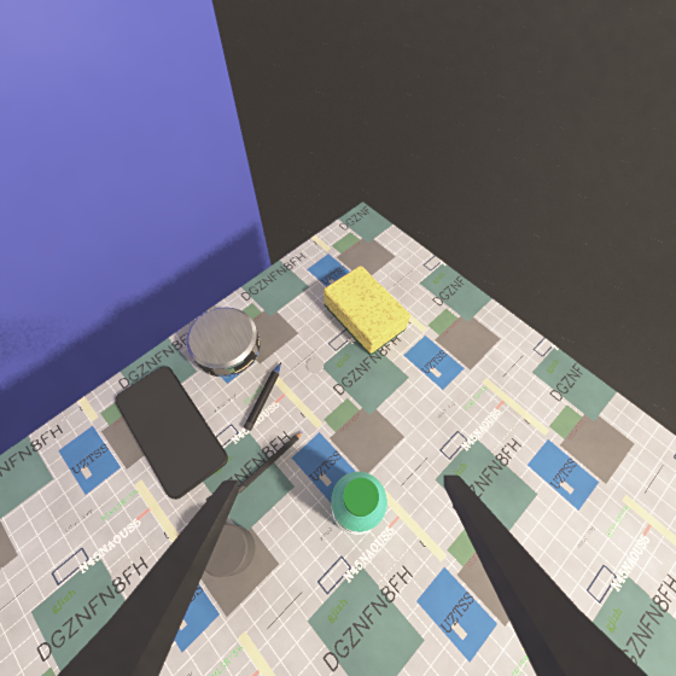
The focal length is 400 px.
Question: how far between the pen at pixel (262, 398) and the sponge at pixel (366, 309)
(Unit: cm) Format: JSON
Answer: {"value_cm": 16.7}

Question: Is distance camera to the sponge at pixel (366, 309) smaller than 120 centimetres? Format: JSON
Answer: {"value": true}

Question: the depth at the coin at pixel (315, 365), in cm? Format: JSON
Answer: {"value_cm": 50.9}

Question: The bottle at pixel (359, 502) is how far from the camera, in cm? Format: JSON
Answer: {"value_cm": 33.7}

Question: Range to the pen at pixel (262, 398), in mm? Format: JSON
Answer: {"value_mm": 479}

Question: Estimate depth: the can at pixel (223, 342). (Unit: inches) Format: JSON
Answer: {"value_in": 19.2}

